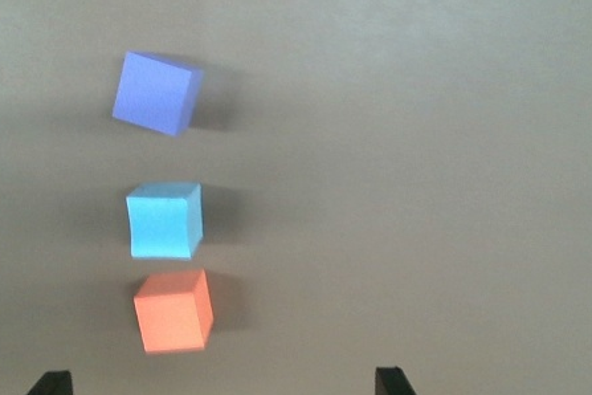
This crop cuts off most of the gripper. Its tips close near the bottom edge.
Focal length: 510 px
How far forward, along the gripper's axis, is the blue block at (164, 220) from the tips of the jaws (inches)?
13.2 in
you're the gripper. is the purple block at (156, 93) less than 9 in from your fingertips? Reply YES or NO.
NO
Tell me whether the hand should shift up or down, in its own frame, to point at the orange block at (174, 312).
down
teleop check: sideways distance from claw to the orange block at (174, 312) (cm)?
left 7.2 cm
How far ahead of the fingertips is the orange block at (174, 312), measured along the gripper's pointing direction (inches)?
13.7 in
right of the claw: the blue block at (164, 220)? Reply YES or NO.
NO
